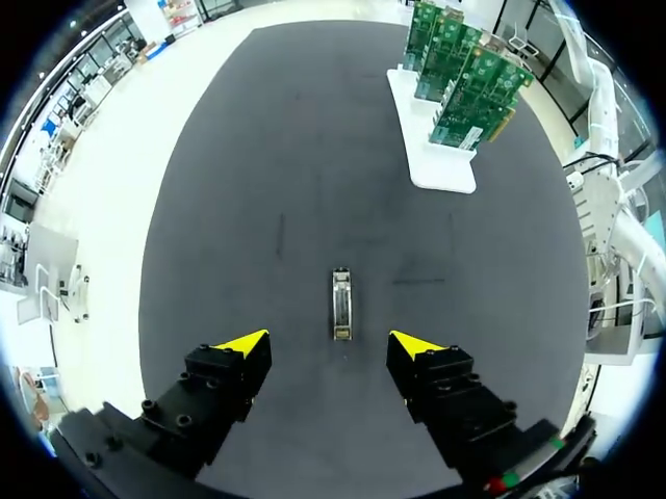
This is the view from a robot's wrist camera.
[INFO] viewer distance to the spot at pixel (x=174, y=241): 197 mm
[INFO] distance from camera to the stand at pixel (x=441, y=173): 207 mm
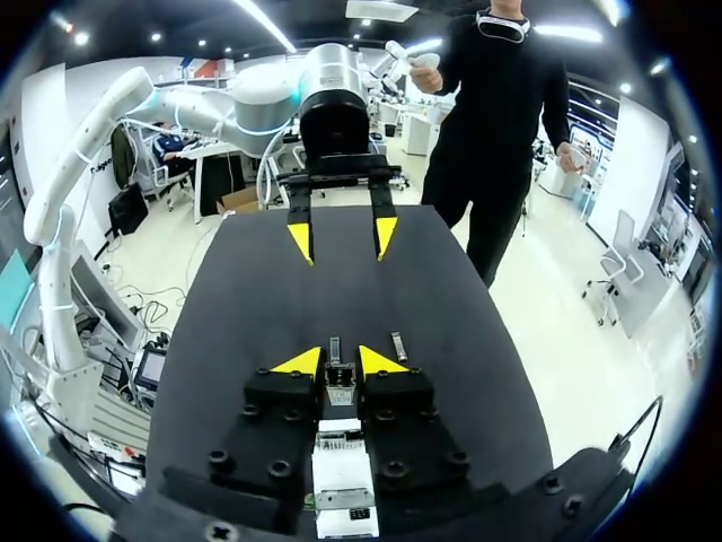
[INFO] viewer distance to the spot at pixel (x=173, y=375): 313 mm
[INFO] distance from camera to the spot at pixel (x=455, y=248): 566 mm
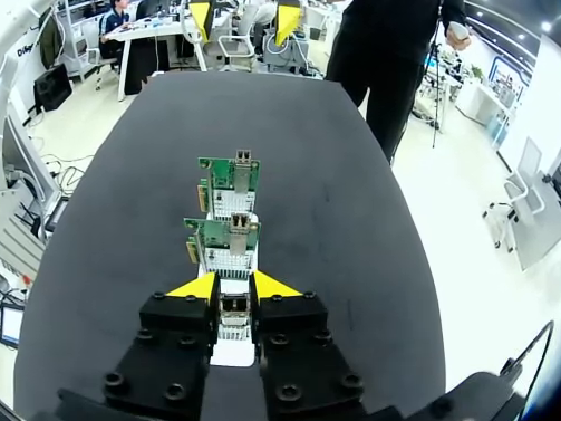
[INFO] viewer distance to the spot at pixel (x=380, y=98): 840 mm
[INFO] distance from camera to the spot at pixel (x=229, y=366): 238 mm
